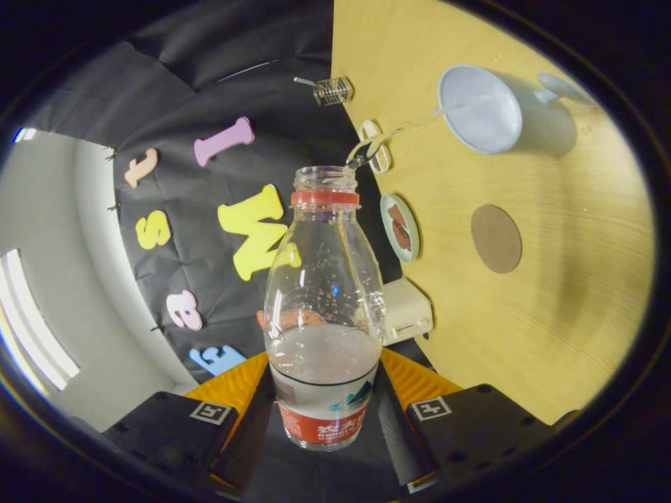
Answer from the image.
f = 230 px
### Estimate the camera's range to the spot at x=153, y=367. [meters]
~1.172 meters

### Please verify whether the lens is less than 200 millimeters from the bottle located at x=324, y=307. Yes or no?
Yes

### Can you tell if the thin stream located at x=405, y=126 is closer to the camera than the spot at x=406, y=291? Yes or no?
Yes

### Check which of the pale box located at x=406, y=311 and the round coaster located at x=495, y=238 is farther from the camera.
The pale box

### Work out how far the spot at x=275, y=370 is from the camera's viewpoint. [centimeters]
~9.9 centimeters

